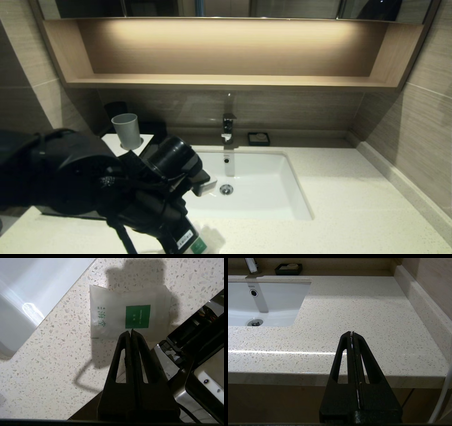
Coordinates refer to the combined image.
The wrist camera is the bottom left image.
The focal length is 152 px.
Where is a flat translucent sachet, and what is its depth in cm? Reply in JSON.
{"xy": [129, 311], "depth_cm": 17.2}
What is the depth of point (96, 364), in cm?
21.7
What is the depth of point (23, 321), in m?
0.308
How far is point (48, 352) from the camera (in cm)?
21.5
